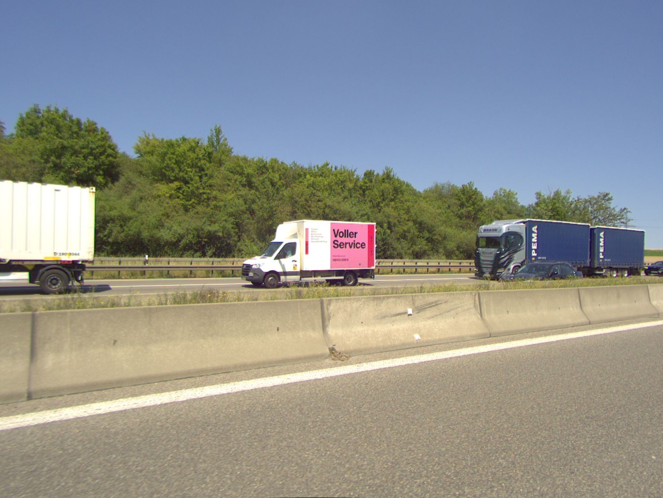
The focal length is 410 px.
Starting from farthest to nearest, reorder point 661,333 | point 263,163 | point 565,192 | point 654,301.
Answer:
point 565,192, point 263,163, point 654,301, point 661,333

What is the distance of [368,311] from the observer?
646 cm

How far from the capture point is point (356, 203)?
4801 centimetres

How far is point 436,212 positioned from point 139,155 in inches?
1589

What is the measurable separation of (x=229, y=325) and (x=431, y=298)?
369cm

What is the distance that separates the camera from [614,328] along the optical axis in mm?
8555

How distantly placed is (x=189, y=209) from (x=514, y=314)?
33.3 meters

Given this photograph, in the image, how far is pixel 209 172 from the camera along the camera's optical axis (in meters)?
41.4

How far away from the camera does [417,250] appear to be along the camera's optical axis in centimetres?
4906

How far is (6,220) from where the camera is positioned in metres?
13.5

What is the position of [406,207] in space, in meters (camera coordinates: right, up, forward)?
(9.57, 5.10, 53.03)

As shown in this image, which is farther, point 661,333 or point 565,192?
point 565,192

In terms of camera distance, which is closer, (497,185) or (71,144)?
(71,144)

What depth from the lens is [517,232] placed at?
28162mm

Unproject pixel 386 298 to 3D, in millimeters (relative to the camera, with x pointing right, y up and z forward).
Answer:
(902, -777, 6715)

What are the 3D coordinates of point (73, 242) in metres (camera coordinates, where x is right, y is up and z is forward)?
(-9.41, 0.22, 14.58)

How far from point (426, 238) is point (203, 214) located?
1087 inches

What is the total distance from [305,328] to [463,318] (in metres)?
3.29

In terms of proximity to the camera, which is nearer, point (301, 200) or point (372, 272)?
point (372, 272)

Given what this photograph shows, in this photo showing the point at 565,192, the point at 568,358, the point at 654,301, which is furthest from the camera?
the point at 565,192

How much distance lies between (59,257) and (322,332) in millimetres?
12909

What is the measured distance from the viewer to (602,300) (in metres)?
10.4

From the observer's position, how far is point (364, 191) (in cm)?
5261
